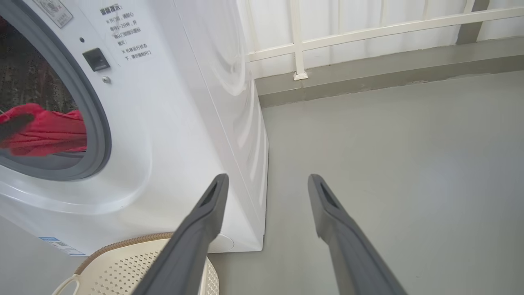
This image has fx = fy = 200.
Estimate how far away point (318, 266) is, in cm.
45.8
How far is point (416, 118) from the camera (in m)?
0.767
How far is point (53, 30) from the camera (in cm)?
20.4
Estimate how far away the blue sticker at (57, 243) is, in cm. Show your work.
Actual size ≈ 11.2 cm
Endpoints: (44, 236), (80, 256)
Size in the image = √((80 − 44)² + (256 − 236)²) = 41 px
Distance = focal length × actual size ÷ size in the image = 200 × 11.2 ÷ 41 = 54.6 cm
